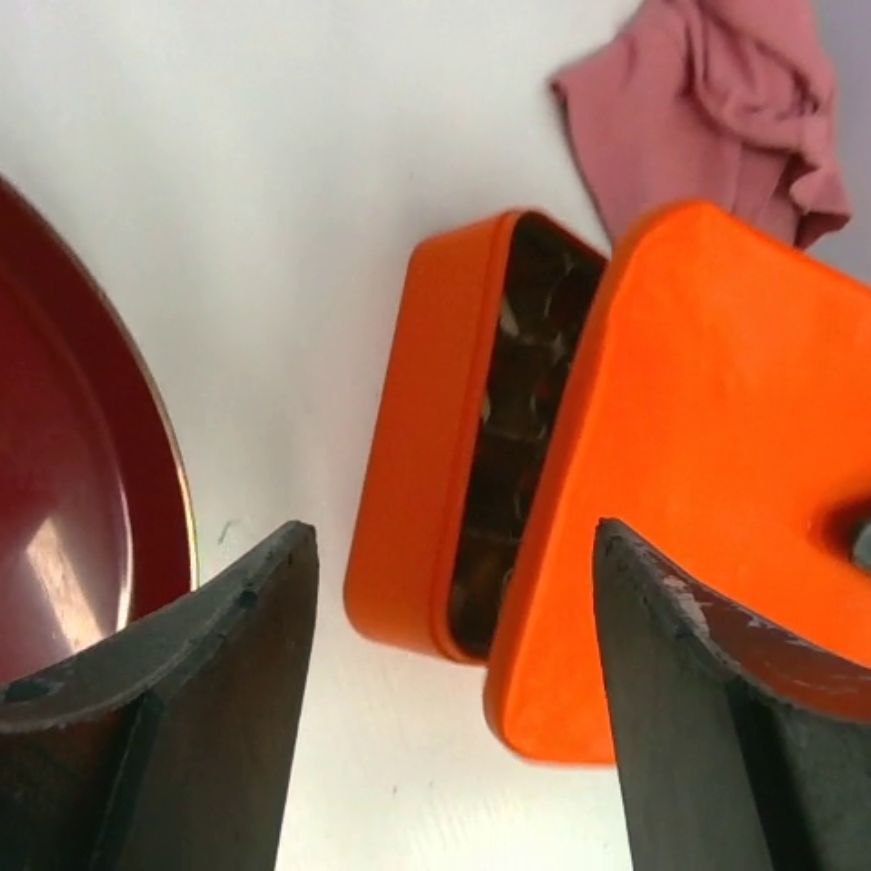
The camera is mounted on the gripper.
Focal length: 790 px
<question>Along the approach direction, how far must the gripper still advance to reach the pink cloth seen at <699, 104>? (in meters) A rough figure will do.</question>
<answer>0.39</answer>
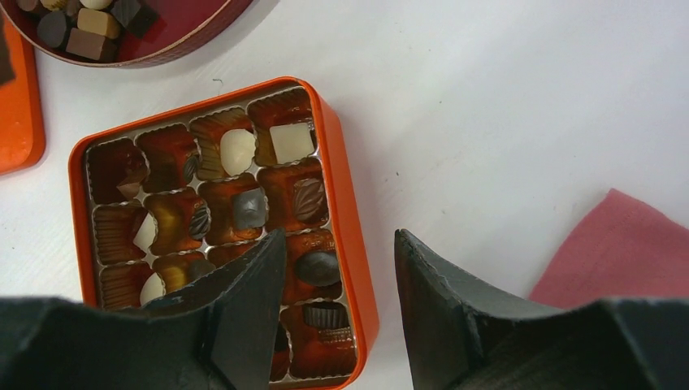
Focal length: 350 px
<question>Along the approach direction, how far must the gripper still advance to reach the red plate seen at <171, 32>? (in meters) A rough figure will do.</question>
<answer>0.21</answer>
